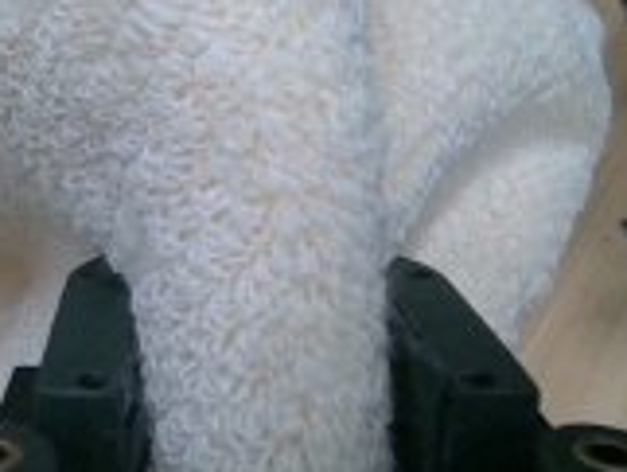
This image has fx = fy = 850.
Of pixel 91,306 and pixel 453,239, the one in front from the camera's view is pixel 91,306.
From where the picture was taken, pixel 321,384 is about 8.2 centimetres away.
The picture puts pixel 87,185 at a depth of 9.3 centimetres.
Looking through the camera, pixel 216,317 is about 8.3 centimetres away.
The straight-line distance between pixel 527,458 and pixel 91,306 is 4.5 centimetres.
